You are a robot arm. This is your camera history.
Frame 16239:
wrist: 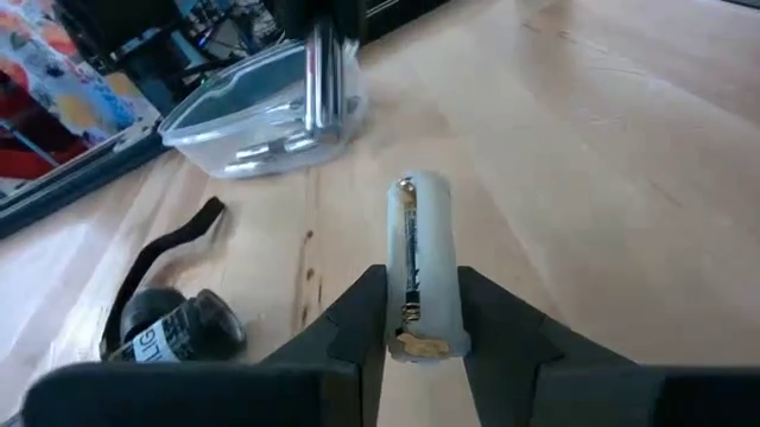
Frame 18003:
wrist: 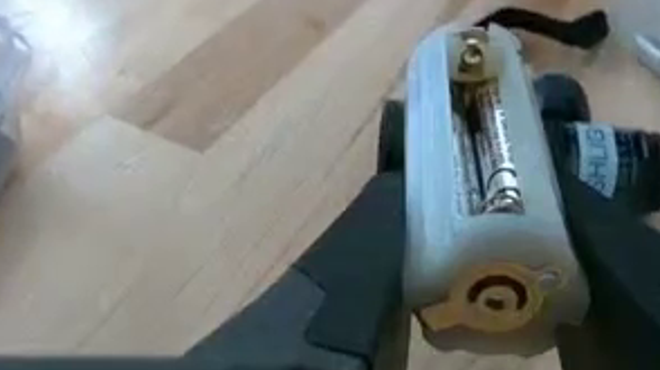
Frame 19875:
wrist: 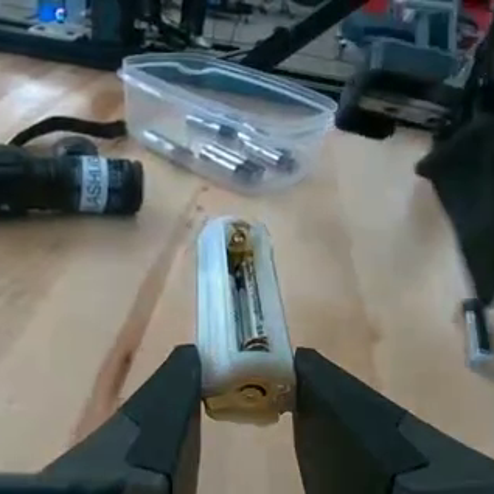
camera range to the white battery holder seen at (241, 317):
10.5 cm
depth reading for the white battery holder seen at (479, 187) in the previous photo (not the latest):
9.5 cm
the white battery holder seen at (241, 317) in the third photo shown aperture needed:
1.8 cm
